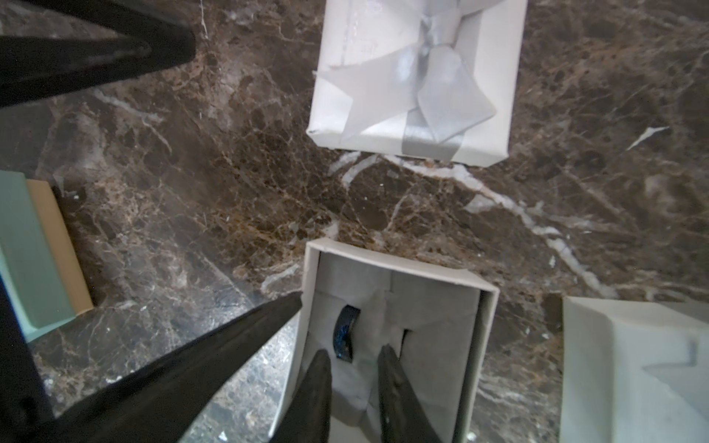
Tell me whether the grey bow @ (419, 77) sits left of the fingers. no
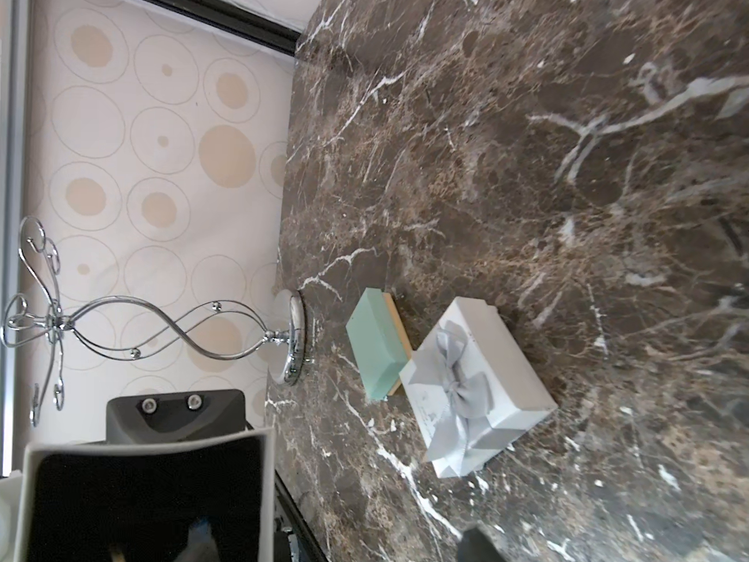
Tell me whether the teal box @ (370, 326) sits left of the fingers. no
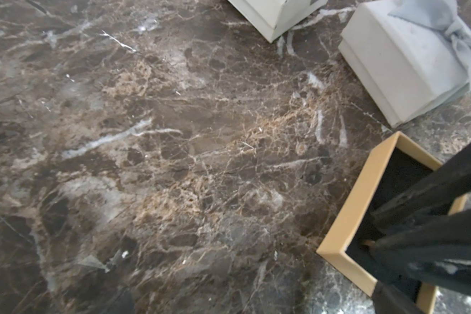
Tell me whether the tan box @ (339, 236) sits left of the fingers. no
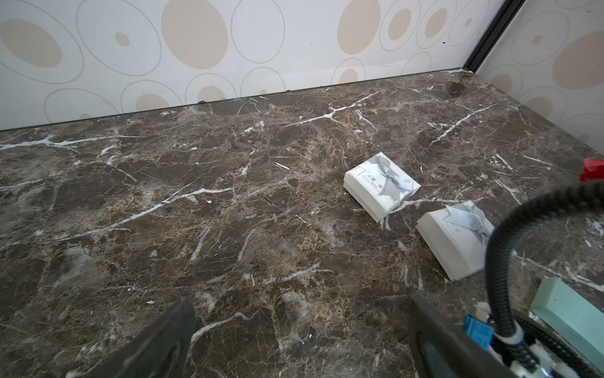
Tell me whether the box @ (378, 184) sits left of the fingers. no
